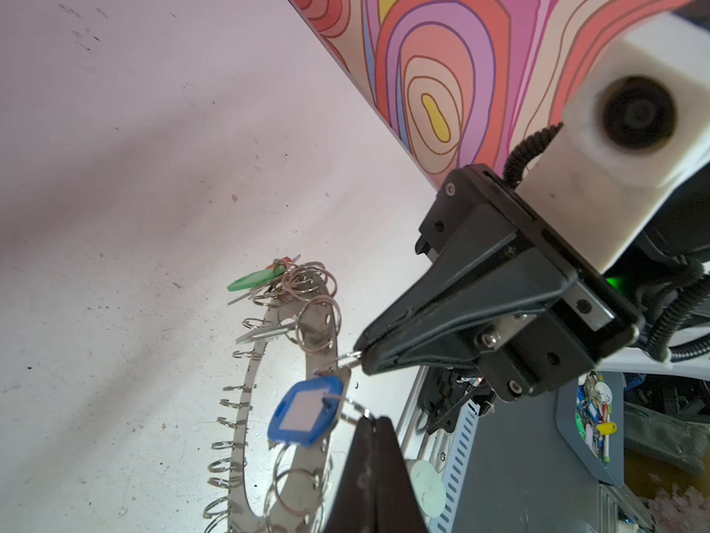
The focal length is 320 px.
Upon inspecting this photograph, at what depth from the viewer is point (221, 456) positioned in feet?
0.98

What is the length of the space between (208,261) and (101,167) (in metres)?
0.12

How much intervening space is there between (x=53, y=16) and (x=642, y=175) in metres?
0.49

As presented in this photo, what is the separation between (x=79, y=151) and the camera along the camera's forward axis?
0.993ft

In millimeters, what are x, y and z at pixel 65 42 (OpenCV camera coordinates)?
(-280, -204, 321)

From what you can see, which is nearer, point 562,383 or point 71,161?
point 562,383

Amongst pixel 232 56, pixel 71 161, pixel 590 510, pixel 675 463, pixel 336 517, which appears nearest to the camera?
pixel 336 517

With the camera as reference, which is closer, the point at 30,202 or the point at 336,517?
the point at 336,517

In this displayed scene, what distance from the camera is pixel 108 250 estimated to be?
0.29 m

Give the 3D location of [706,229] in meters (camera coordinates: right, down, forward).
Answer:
(0.170, -0.017, 0.144)

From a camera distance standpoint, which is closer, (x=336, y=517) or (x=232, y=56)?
(x=336, y=517)

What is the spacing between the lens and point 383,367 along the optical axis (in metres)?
0.12

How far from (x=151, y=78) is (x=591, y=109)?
421mm

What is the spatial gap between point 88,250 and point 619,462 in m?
0.93

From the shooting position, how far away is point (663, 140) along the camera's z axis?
3.29 inches

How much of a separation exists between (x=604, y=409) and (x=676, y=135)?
0.83 m

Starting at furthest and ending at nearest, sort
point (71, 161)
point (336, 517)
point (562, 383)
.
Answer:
point (71, 161) > point (562, 383) > point (336, 517)

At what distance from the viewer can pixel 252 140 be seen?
0.41m

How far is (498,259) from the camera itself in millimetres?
131

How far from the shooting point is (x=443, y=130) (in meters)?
0.60

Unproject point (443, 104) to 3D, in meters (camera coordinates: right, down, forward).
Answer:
(0.163, -0.277, 0.568)

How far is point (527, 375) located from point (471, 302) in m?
0.06

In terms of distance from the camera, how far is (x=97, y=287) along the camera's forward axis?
283mm
